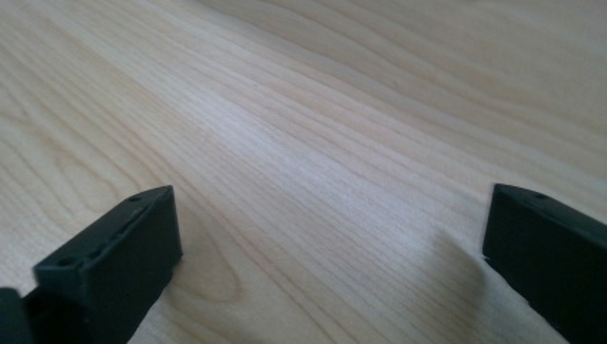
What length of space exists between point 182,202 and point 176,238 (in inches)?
1.06

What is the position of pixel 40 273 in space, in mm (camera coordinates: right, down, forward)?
(-41, 16, 49)

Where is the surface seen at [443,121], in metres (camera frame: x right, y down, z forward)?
(0.057, -0.021, 0.126)

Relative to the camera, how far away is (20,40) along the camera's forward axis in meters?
0.133

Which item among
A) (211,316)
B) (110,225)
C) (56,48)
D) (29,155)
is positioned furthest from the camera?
(56,48)

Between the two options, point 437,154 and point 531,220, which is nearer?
point 531,220

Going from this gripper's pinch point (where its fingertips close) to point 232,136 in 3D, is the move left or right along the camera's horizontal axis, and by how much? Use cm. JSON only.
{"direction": "left", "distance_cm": 3.5}

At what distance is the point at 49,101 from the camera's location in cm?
12.0

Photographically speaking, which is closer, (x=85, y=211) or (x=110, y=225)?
(x=110, y=225)

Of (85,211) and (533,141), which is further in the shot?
(533,141)

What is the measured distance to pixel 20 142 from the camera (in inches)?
4.37

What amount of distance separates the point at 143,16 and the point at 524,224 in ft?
0.558

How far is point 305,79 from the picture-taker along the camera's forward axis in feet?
0.435

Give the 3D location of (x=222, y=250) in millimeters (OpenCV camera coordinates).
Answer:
(-25, 25, 97)

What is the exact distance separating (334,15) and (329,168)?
0.087m

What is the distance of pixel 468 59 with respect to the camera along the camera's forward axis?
144 millimetres

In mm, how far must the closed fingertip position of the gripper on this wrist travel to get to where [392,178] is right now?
24

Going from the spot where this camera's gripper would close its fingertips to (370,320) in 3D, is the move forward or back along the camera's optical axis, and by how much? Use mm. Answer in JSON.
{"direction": "back", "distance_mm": 22}

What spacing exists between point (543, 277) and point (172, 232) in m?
0.086

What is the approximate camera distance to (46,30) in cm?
13.6

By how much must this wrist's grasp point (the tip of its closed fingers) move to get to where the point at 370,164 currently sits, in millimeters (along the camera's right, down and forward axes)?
(16, -9, 2)

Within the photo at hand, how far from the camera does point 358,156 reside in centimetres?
11.6

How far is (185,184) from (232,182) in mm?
16

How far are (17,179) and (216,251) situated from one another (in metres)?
0.073

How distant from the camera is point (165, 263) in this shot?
73mm

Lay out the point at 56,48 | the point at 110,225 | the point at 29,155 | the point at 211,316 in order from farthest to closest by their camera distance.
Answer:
1. the point at 56,48
2. the point at 29,155
3. the point at 211,316
4. the point at 110,225

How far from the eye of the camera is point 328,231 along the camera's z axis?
0.335 ft
